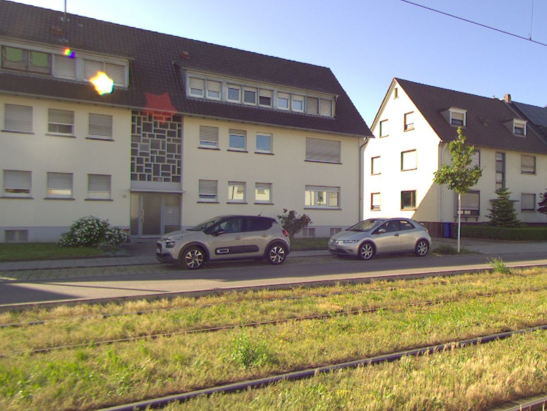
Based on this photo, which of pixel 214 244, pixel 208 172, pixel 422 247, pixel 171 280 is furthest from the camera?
pixel 208 172

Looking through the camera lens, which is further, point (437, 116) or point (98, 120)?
point (437, 116)

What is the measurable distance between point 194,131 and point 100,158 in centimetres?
442

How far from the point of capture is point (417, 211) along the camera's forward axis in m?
30.4

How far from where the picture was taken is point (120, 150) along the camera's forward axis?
21256 mm

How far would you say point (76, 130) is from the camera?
2057 centimetres

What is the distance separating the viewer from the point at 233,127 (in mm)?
23483

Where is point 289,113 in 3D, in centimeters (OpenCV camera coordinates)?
(94, -497, 2448)

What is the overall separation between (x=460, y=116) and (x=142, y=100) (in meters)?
22.2

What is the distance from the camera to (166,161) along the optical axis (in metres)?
22.4

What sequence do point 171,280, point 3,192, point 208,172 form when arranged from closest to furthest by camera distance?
point 171,280 → point 3,192 → point 208,172

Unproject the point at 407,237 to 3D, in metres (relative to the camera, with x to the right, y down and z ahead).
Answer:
(5.02, 1.15, 15.74)

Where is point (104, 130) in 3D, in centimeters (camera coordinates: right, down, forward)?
(-759, -329, 2111)

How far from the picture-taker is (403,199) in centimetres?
3323

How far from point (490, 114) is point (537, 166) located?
217 inches

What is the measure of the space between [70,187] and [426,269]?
1634 centimetres

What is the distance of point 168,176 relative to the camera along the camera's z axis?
22.4 metres

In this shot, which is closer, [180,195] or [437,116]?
[180,195]

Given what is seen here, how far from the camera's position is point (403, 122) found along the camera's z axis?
32383 mm

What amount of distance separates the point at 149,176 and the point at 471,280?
55.6 feet

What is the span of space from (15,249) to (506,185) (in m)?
31.0

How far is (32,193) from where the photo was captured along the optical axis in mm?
19931
